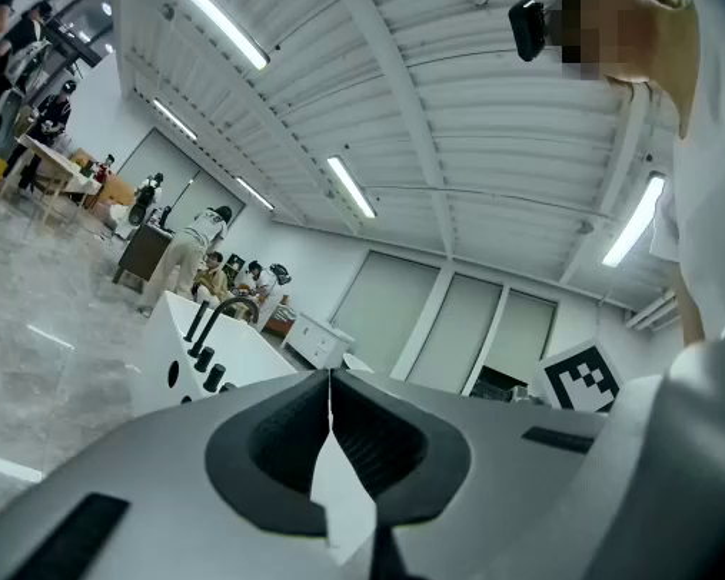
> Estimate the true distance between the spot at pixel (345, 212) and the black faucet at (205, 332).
Approximately 371cm
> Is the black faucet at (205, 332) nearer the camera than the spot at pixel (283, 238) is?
Yep
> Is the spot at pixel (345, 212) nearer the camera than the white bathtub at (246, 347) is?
Nope
